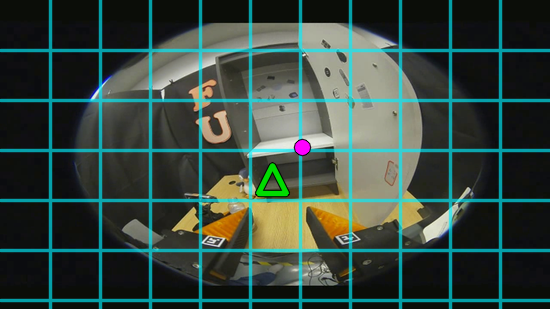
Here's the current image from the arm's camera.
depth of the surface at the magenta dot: 526mm.
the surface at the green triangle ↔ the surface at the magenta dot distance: 254mm.
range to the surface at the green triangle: 670mm.
